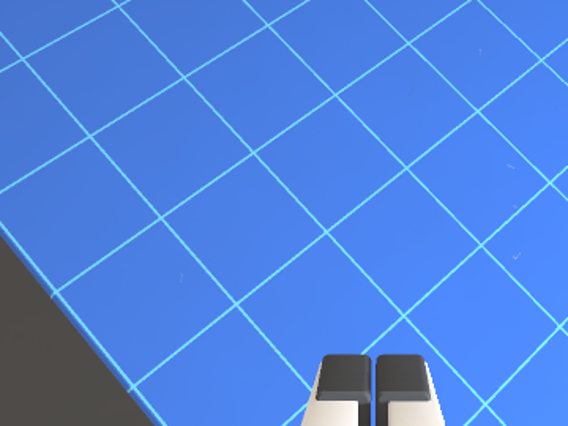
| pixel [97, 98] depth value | 364 millimetres |
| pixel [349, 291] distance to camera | 328 millimetres |
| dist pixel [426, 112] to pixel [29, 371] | 790 millimetres |
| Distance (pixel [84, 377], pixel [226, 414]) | 729 millimetres |
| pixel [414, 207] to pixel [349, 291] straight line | 57 millimetres |
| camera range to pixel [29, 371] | 981 millimetres |
